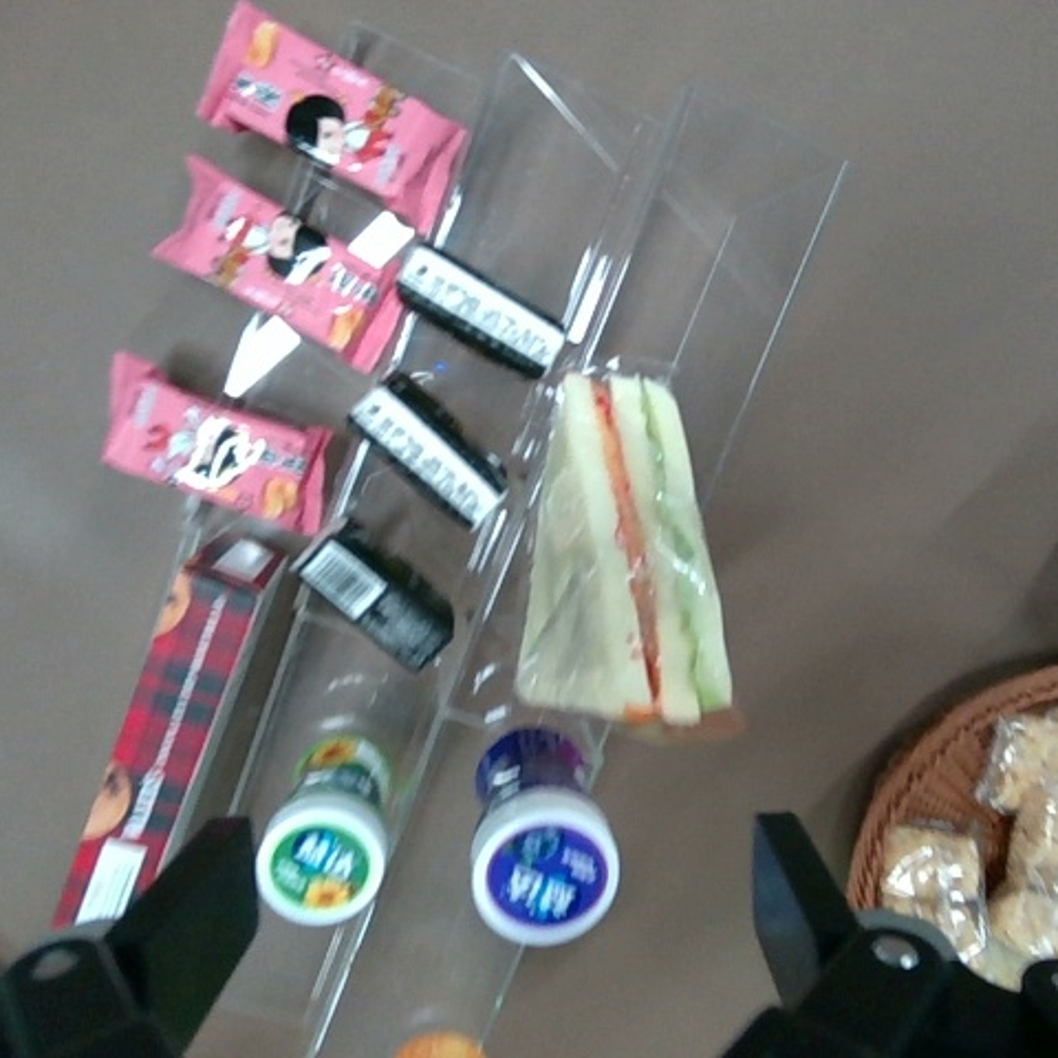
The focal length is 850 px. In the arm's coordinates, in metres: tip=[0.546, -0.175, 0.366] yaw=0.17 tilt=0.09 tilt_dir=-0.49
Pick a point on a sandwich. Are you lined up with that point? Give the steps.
Sandwich: pixel (622, 640)
Spot straight below the gripper: (506, 506)
Offset right in the image ≈ 0.038 m
Offset up in the image ≈ -0.008 m
Image right, in the arm's axes = (cos(yaw), sin(yaw)) = (cos(0.17), sin(0.17)) = (0.986, 0.169)
Image up, in the arm's axes = (-sin(yaw), cos(yaw)) = (-0.169, 0.986)
Move = offset right * image right + offset up * image up = 0.038 * (0.986, 0.169) + (-0.008) * (-0.169, 0.986) = (0.039, -0.001) m
Target = tip + move = (0.546, -0.175) + (0.039, -0.001) = (0.585, -0.176) m
Length of the move = sqrt(0.039^2 + (-0.001)^2) = 0.039 m
Lined up (within 0.02 m)? 0.039 >= 0.02, so no
